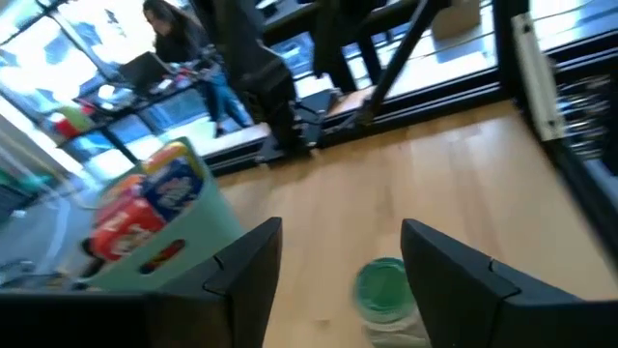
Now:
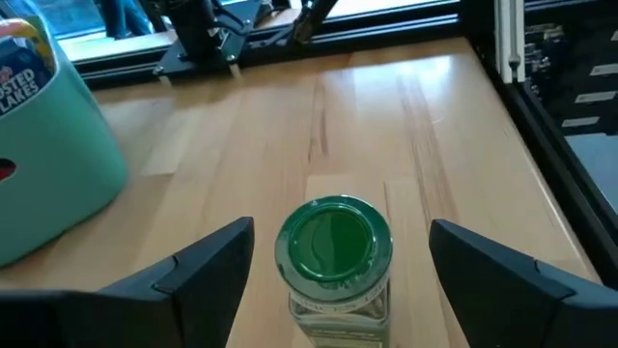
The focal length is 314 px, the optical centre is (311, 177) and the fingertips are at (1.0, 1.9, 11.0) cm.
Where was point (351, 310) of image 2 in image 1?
[398, 330]
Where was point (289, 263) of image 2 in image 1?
[358, 299]
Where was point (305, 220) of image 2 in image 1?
[368, 274]
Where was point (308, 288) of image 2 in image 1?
[370, 314]
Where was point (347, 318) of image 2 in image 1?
[400, 337]
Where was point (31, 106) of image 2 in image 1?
[197, 207]
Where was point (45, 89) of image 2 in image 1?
[203, 194]
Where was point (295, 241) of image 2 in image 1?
[363, 286]
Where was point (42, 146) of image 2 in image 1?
[200, 229]
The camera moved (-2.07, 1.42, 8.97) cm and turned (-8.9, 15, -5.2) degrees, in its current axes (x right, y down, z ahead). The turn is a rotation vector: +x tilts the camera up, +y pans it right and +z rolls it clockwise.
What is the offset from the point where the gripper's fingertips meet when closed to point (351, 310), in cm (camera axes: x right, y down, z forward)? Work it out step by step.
In image 1: (398, 330)
Lens distortion: small
Corrected for the turn = (398, 330) rotated by (8.9, -15, 5.2) degrees = (300, 273)
Parallax in x = 300 − 351 = -51 px
Pixels from centre = 300 − 311 = -11 px
Depth = (focal length × move right − pixels from centre × move ahead) / parallax = (314 × (-2.07) − (-11) × 8.97) / (-51) = (-649.98 − (-98.67)) / (-51) = -551.31 / (-51) = 10.8 cm
Right of the camera = (x − centre x) × depth / focal length = (351 − 311) × 10.8 / 314 = 1.4 cm
Down from the camera = (y − centre y) × depth / focal length = (310 − 177) × 10.8 / 314 = 4.6 cm
Offset = (right, down, depth) − fingertips = (1.4, 4.6, 10.8) − (1.0, 1.9, 11.0) = (0.4, 2.7, -0.2) cm
Between the fingers? no
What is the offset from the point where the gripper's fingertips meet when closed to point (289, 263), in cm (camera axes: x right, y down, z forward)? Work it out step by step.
In image 1: (358, 299)
Lens distortion: small
Corrected for the turn = (358, 299) rotated by (8.9, -15, 5.2) degrees = (266, 245)
Parallax in x = 266 − 289 = -23 px
Pixels from centre = 266 − 311 = -45 px
Depth = (focal length × move right − pixels from centre × move ahead) / parallax = (314 × (-2.07) − (-45) × 8.97) / (-23) = (-649.98 − (-403.65)) / (-23) = -246.33 / (-23) = 10.7 cm
Right of the camera = (x − centre x) × depth / focal length = (289 − 311) × 10.7 / 314 = -0.7 cm
Down from the camera = (y − centre y) × depth / focal length = (263 − 177) × 10.7 / 314 = 2.9 cm
Offset = (right, down, depth) − fingertips = (-0.7, 2.9, 10.7) − (1.0, 1.9, 11.0) = (-1.7, 1.0, -0.3) cm
Between the fingers? yes
